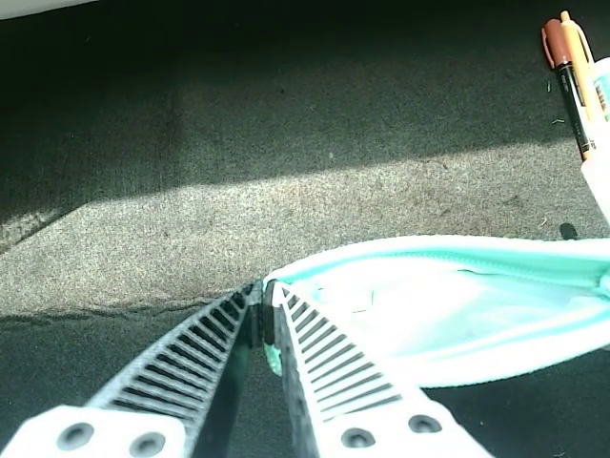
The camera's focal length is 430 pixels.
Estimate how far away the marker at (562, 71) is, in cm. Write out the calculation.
Physical size: about 8.4 cm
Edges: (547, 22), (587, 151)
Size in the image = sqrt((587 - 547)^2 + (151 - 22)^2) = 135 px
Distance from the camera = focal length * physical size / size in the image = 430 * 8.4 / 135 = 26.8 cm
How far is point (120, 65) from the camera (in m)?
0.301
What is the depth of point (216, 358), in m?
0.099
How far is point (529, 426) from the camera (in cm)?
25.7
